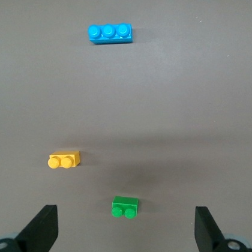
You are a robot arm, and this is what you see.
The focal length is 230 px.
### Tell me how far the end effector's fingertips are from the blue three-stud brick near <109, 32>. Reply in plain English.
Distance from the fingertips to the blue three-stud brick near <109, 32>: 424 mm.

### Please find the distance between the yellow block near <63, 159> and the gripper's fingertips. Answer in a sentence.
The yellow block near <63, 159> sits 421 mm from the gripper's fingertips.

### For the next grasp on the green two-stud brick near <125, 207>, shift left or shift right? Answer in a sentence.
Aligning the TCP with the green two-stud brick near <125, 207> requires a shift to the left.

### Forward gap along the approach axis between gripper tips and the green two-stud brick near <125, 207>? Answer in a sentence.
The along-axis distance from the fingertips to the green two-stud brick near <125, 207> works out to 389 mm.

